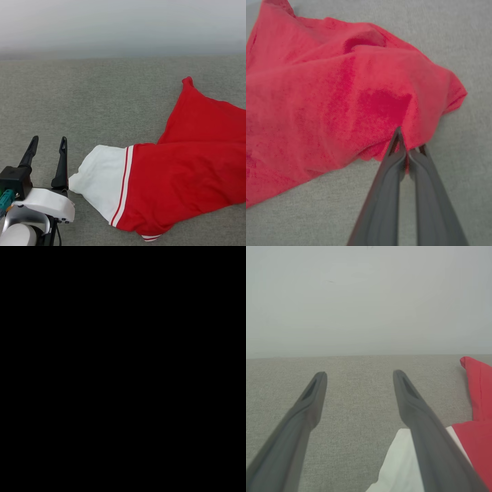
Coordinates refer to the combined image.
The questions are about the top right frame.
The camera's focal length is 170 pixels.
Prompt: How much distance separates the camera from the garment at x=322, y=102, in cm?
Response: Depth: 16.2 centimetres.

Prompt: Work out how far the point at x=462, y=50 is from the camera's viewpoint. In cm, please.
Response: I'd say 18.5 centimetres.

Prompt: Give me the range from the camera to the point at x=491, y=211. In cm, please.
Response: About 14.1 centimetres from the camera.

